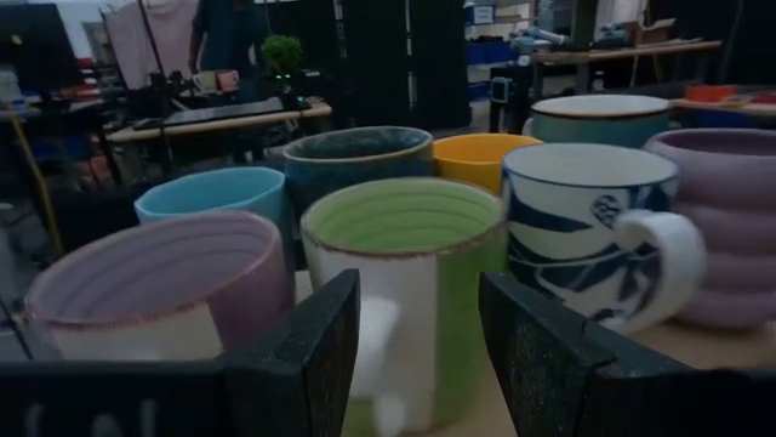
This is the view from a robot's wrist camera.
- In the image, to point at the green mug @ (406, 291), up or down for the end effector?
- Down, in the camera frame.
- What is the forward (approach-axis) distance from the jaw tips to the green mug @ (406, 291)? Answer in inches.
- 1.1 in or so.
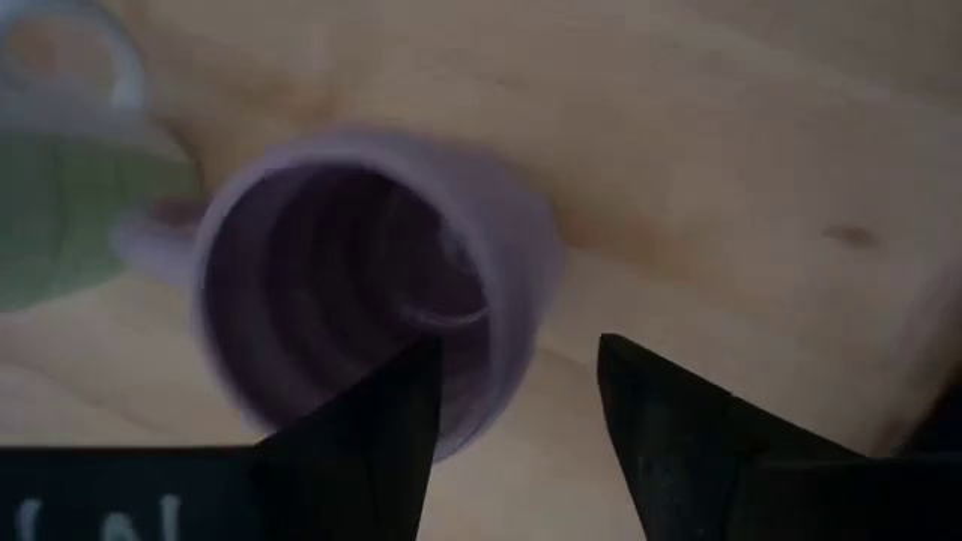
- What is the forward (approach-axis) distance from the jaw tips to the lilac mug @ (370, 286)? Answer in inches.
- 2.6 in or so.
